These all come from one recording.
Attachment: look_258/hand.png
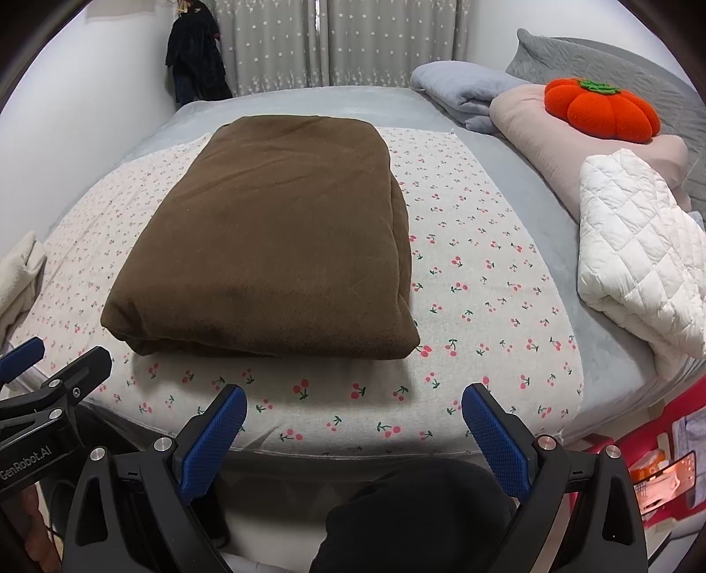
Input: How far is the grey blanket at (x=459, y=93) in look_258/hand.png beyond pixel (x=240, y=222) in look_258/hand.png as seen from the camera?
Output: 16.7 inches
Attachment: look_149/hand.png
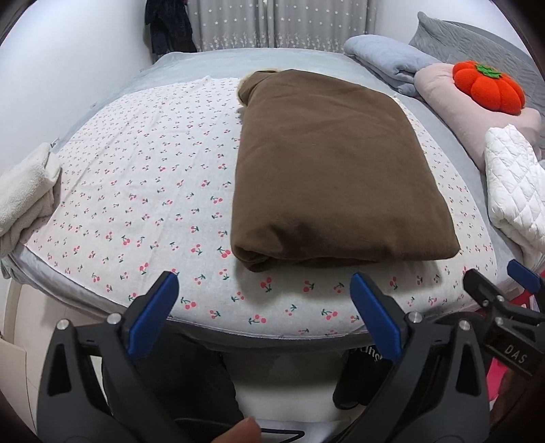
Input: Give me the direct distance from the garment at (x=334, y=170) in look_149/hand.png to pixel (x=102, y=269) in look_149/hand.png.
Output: 12.2 inches
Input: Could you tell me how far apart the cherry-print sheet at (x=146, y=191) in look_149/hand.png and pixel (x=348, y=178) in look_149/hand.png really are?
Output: 11.5 inches
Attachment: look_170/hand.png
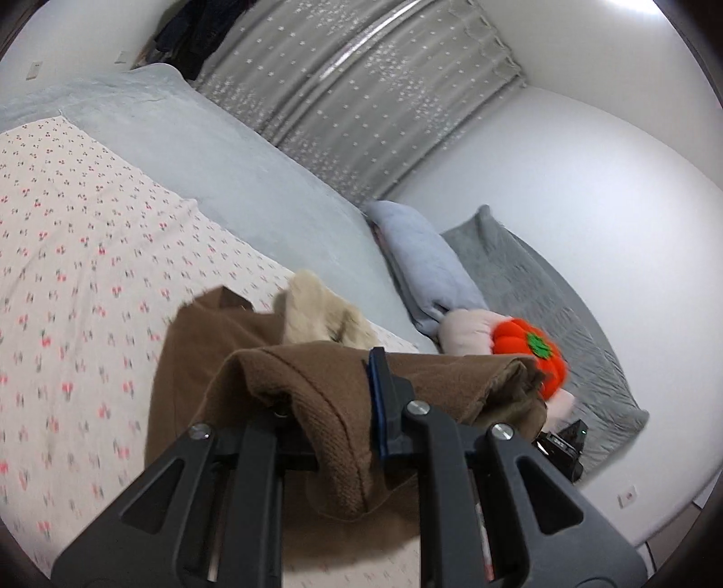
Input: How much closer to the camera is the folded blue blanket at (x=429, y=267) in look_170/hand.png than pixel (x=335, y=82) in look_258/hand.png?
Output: 29.2 inches
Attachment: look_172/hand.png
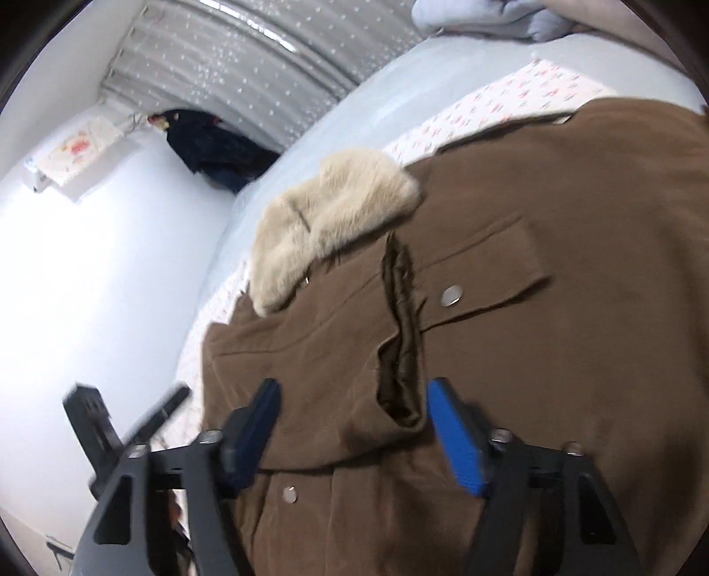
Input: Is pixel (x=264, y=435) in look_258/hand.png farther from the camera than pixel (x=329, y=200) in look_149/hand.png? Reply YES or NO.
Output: YES
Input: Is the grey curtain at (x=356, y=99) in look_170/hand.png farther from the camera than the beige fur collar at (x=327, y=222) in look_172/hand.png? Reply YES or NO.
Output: YES
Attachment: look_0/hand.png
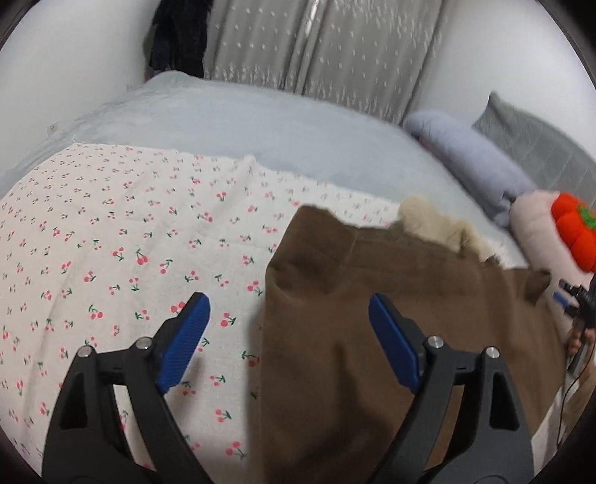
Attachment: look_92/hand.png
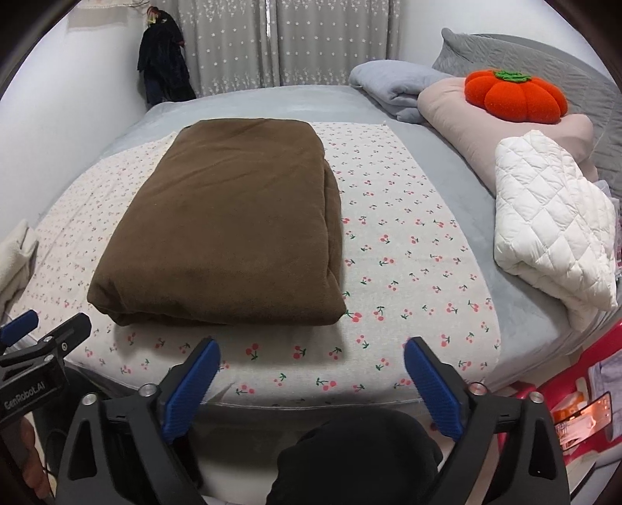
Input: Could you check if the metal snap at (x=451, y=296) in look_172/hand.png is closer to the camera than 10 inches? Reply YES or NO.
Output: YES
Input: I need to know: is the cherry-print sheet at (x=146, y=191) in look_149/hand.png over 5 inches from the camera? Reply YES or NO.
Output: YES
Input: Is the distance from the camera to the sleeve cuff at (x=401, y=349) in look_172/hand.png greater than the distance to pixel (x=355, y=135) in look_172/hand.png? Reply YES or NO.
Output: NO
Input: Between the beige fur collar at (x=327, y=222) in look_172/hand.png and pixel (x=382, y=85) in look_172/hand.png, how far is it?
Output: 30.8 inches
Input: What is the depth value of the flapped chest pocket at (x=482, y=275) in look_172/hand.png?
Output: 6.3 inches
